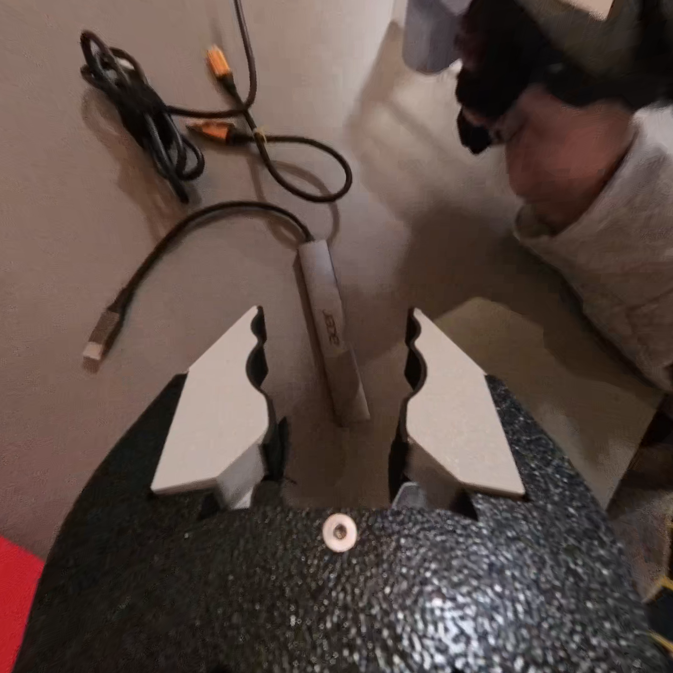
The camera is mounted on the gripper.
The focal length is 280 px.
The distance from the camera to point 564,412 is 7.6 inches.
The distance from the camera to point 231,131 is 7.8 inches.
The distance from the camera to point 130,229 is 7.3 inches.
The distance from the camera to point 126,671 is 1.4 inches.
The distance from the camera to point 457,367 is 3.7 inches.
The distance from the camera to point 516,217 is 8.5 inches.
